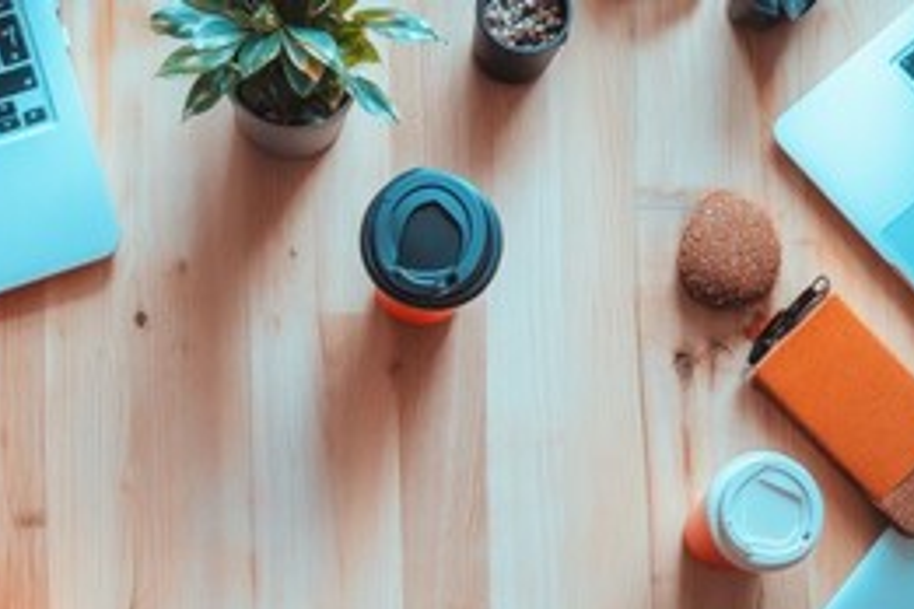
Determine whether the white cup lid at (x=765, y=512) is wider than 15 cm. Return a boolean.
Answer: false
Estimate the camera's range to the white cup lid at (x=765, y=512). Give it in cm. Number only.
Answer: 122
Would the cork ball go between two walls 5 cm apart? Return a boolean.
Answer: false
